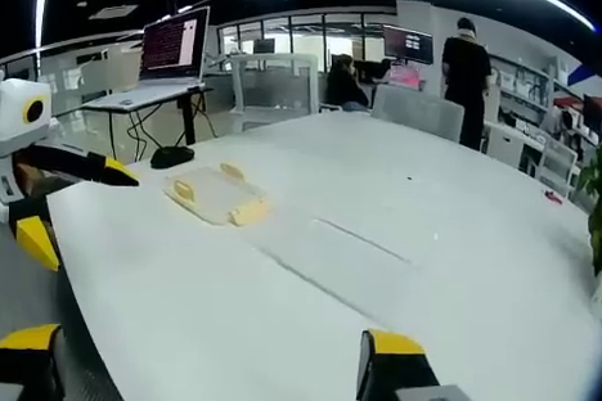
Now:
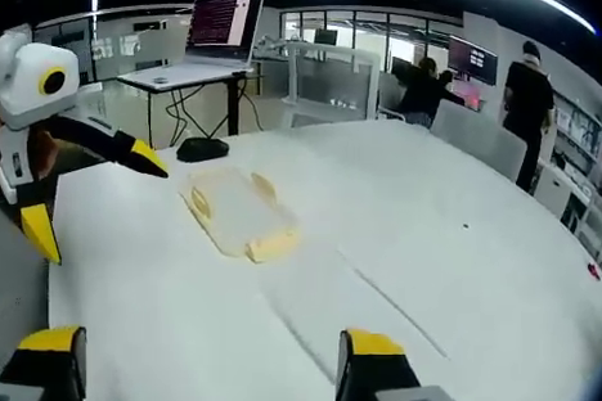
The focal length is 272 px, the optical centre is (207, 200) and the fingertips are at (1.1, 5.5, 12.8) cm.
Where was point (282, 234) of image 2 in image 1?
[256, 202]
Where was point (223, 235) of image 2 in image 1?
[208, 211]
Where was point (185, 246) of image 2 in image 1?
[178, 224]
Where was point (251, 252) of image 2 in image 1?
[233, 219]
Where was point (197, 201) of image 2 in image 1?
[181, 190]
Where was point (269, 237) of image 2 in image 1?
[246, 205]
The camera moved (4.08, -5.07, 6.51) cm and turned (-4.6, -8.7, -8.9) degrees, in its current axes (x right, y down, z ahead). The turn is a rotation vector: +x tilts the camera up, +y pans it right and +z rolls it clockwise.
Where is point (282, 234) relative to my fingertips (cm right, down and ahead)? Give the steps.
Same point in image 1: (256, 202)
Lens distortion: small
With the camera's turn undone = (256, 202) rotated by (4.6, 8.7, 8.9) degrees = (301, 191)
Shift in y = 191 − 234 = -43 px
Pixels from centre = 191 − 200 = -9 px
Depth = (focal length × move down − pixels from centre × move ahead) ÷ shift = (272 × (-5.07) − (-9) × 6.51) ÷ (-43) = (-1379.04 − (-58.59)) ÷ (-43) = -1320.45 ÷ (-43) = 30.7 cm
Right of the camera ≈ 8.8 cm
Down from the camera ≈ 4.0 cm
Offset = (right, down, depth) − fingertips = (8.8, 4.0, 30.7) − (1.1, 5.5, 12.8) = (7.7, -1.5, 17.9) cm
Between the fingers? no
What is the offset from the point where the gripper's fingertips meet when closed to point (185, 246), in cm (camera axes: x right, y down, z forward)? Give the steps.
Same point in image 1: (178, 224)
Lens distortion: small
With the camera's turn undone = (178, 224) rotated by (4.6, 8.7, 8.9) degrees = (218, 201)
Shift in y = 201 − 246 = -45 px
Pixels from centre = 201 − 200 = 1 px
Depth = (focal length × move down − pixels from centre × move ahead) ÷ shift = (272 × (-5.07) − 1 × 6.51) ÷ (-45) = (-1379.04 − 6.51) ÷ (-45) = -1385.55 ÷ (-45) = 30.8 cm
Right of the camera = (x − centre x) × depth ÷ focal length = (185 − 207) × 30.8 ÷ 272 = -2.5 cm
Down from the camera = (y − centre y) × depth ÷ focal length = (246 − 200) × 30.8 ÷ 272 = 5.2 cm
Offset = (right, down, depth) − fingertips = (-2.5, 5.2, 30.8) − (1.1, 5.5, 12.8) = (-3.6, -0.3, 18.0) cm
Between the fingers? no
